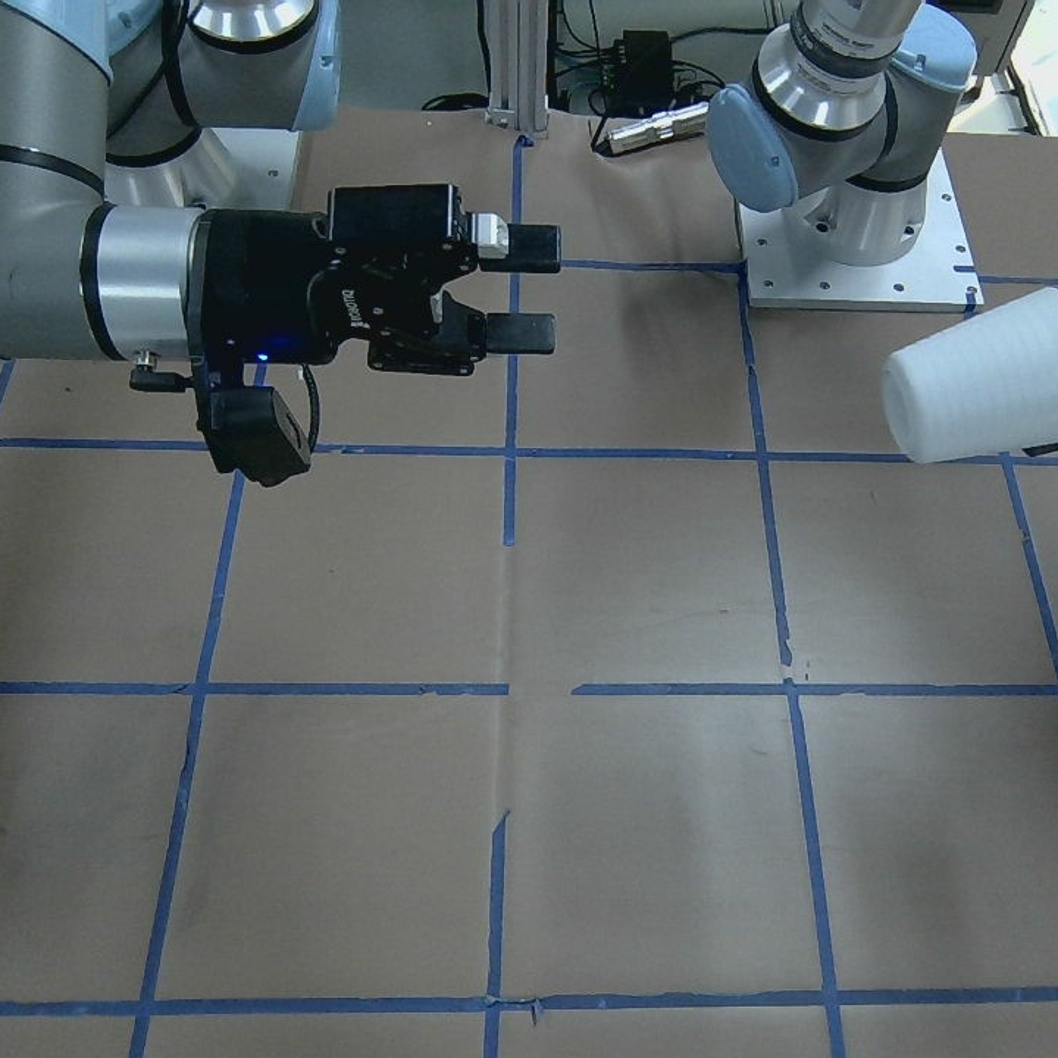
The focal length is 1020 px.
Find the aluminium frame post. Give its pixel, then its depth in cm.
(516, 30), 109.2 cm
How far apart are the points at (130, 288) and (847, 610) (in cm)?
63.8
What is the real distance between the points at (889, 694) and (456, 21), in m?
2.07
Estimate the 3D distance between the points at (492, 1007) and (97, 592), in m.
0.48
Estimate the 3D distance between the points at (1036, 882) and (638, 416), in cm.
52.9
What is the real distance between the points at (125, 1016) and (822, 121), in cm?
87.5
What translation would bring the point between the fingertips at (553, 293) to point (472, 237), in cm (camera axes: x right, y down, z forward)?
-3.5, -1.1, -6.0
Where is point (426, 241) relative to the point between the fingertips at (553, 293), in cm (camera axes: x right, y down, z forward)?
-5.3, -0.5, -7.4
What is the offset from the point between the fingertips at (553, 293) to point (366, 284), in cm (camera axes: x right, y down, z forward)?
-8.8, 0.4, -3.4
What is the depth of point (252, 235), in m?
0.48
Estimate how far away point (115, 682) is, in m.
0.84
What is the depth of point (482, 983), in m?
0.74
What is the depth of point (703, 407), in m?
1.01
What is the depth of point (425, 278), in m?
0.48
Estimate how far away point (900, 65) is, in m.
0.91
